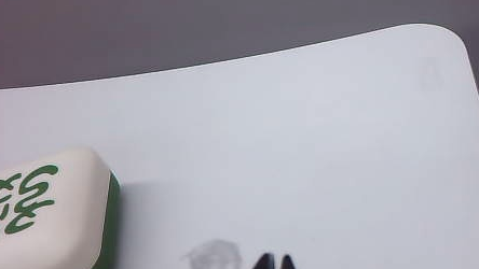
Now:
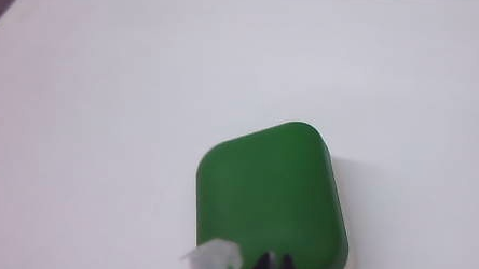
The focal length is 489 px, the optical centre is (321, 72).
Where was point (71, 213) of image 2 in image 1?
out of view
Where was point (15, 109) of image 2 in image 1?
out of view
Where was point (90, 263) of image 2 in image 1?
out of view
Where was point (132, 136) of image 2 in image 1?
out of view
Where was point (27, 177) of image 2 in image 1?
out of view
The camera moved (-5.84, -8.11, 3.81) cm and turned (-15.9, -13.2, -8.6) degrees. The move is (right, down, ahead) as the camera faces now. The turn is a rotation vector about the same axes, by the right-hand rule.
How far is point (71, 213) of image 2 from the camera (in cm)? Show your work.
In image 1: out of view, so can't triangulate
Estimated depth ≈ 38.8 cm
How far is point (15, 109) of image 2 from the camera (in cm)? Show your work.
In image 1: out of view, so can't triangulate
Estimated depth ≈ 48.0 cm
